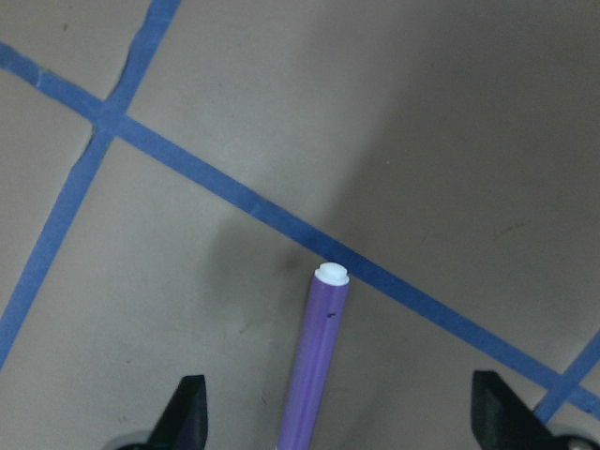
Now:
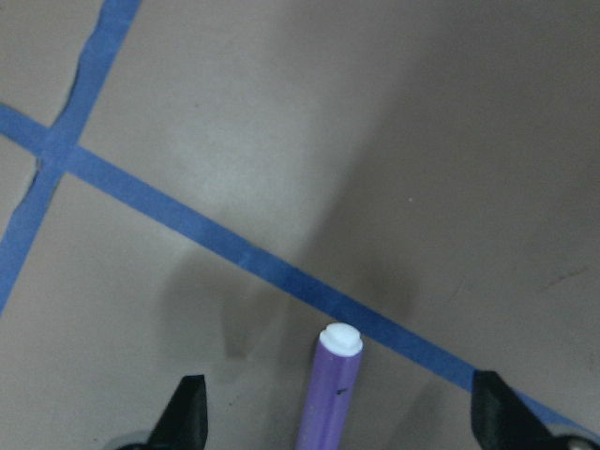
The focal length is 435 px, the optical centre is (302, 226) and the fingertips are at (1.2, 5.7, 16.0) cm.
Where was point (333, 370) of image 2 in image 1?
[325, 298]
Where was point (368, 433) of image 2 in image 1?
[354, 357]
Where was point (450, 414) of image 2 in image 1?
[420, 343]
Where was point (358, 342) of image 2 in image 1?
[346, 276]
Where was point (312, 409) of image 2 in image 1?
[308, 331]
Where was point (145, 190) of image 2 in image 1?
[177, 152]
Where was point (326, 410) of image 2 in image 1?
[319, 331]
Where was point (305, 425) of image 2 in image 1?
[302, 345]
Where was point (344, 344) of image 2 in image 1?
[334, 276]
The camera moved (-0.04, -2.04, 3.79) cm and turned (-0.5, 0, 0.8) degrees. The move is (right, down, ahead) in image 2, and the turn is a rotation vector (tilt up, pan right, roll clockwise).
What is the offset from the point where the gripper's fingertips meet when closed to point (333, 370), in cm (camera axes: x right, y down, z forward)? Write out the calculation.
Same point in image 1: (325, 298)
Lens distortion: small
Corrected for the turn = (325, 298) rotated by (0.5, 0, -0.8) degrees = (326, 294)
Shift in y = 294 - 370 = -76 px
Pixels from centre = 294 - 226 = 68 px
Depth = (focal length * move down - pixels from centre * move ahead) / shift = (435 * (-2.04) - 68 * 3.79) / (-76) = (-887.4 - 257.72) / (-76) = -1145.12 / (-76) = 15.1 cm
Right of the camera = (x - centre x) * depth / focal length = (333 - 302) * 15.1 / 435 = 1.1 cm
Down from the camera = (y - centre y) * depth / focal length = (370 - 226) * 15.1 / 435 = 5.0 cm
From the fingertips = (right, down, depth) - fingertips = (1.1, 5.0, 15.1) - (1.2, 5.7, 16.0) = (-0.1, -0.7, -0.9) cm
Between the fingers? yes
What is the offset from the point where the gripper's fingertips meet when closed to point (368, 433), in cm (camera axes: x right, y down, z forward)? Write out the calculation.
Same point in image 1: (354, 357)
Lens distortion: small
Corrected for the turn = (354, 357) rotated by (0.5, 0, -0.8) degrees = (356, 352)
Shift in y = 352 - 433 = -81 px
Pixels from centre = 352 - 226 = 126 px
Depth = (focal length * move down - pixels from centre * move ahead) / shift = (435 * (-2.04) - 126 * 3.79) / (-81) = (-887.4 - 477.54) / (-81) = -1364.94 / (-81) = 16.9 cm
Right of the camera = (x - centre x) * depth / focal length = (368 - 302) * 16.9 / 435 = 2.6 cm
Down from the camera = (y - centre y) * depth / focal length = (433 - 226) * 16.9 / 435 = 8.0 cm
From the fingertips = (right, down, depth) - fingertips = (2.6, 8.0, 16.9) - (1.2, 5.7, 16.0) = (1.4, 2.3, 0.9) cm
Between the fingers? no
